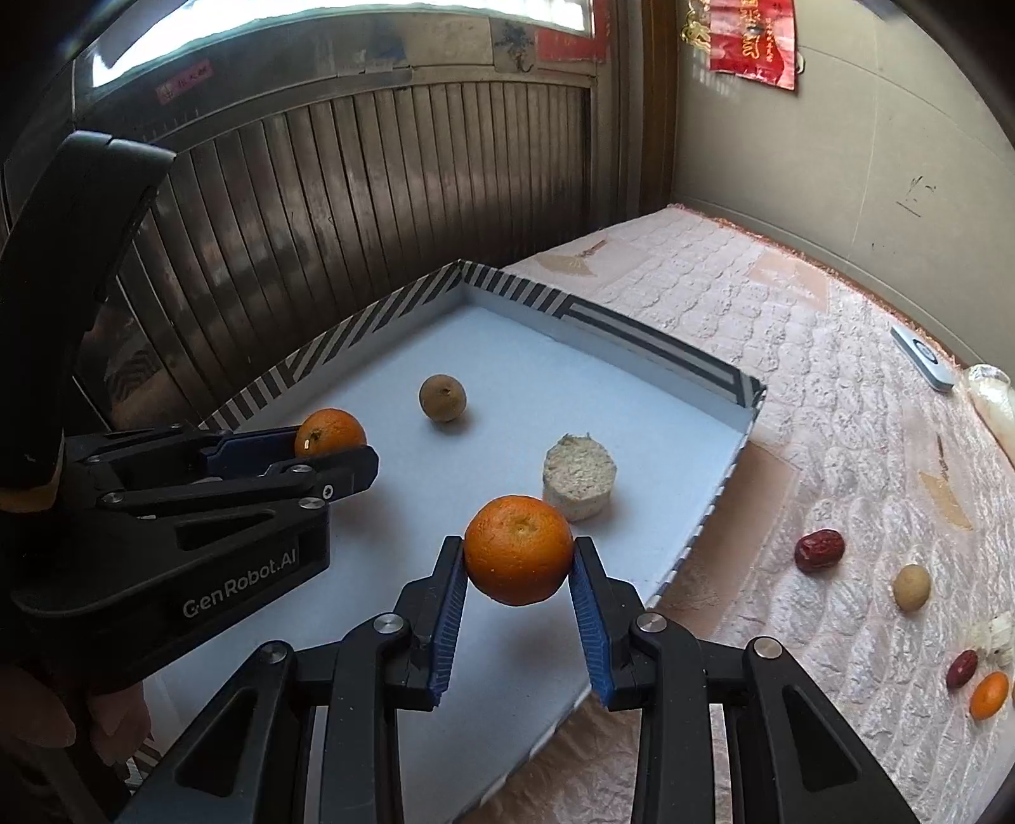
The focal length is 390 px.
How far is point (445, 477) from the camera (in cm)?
18.5
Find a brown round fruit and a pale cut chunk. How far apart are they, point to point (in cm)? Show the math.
Brown round fruit: at (443, 397), depth ~ 19.1 cm
Pale cut chunk: at (579, 476), depth ~ 15.8 cm
Difference in the image plane ~ 7.2 cm
Depth difference = 19.1 - 15.8 = 3.3 cm
Straight-line distance = sqrt(difference in the image plane**2 + depth difference**2) = sqrt(7.2**2 + 3.3**2) = 7.9 cm
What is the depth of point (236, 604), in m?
0.06
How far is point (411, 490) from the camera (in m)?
0.18
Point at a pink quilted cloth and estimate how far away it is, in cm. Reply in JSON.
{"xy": [825, 393], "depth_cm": 21.2}
